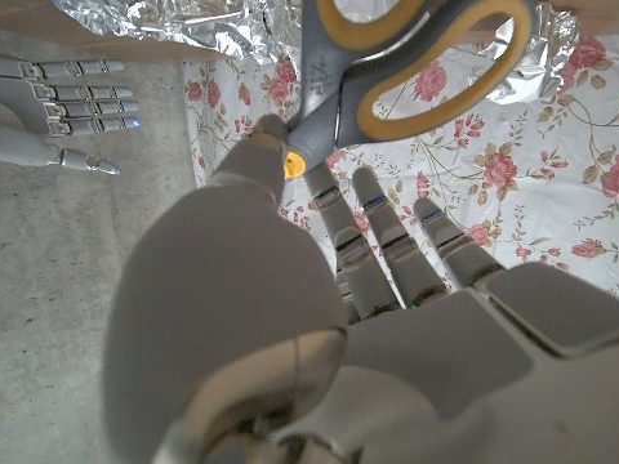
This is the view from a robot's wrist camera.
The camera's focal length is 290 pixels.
Prompt: Tell me the distance between the camera and the point at (x=102, y=105).
[A] 46.5 centimeters [B] 13.9 centimeters [C] 85.1 centimeters [D] 25.4 centimeters
Response: [A] 46.5 centimeters

Prompt: Estimate the real-world distance between the point at (x=119, y=102) and the foil at (x=181, y=19).
[A] 20.7 centimeters [B] 10.8 centimeters
Response: [A] 20.7 centimeters

Prompt: Camera distance of the point at (x=257, y=88)?
[A] 23.6 centimeters [B] 13.0 centimeters [C] 78.4 centimeters [D] 43.0 centimeters
Response: [C] 78.4 centimeters

Prompt: What is the depth value of the foil at (x=181, y=19)?
[A] 34.2 centimeters [B] 63.5 centimeters
Response: [A] 34.2 centimeters

Prompt: For this image, determine the depth of the point at (x=23, y=340).
[A] 16.7 centimeters [B] 36.1 centimeters [C] 78.2 centimeters
Response: [C] 78.2 centimeters

Prompt: Checking: how far is the point at (x=23, y=340) from the point at (x=133, y=232)?
[A] 62.7 centimeters [B] 34.2 centimeters
Response: [B] 34.2 centimeters

Prompt: Camera-to-point at (x=119, y=102) range?
[A] 91.5 centimeters [B] 48.2 centimeters
Response: [B] 48.2 centimeters

Prompt: What's the camera-distance offset of the point at (x=230, y=58) beyond the point at (x=538, y=133)?
[A] 56.0 centimeters [B] 31.4 centimeters
Response: [B] 31.4 centimeters

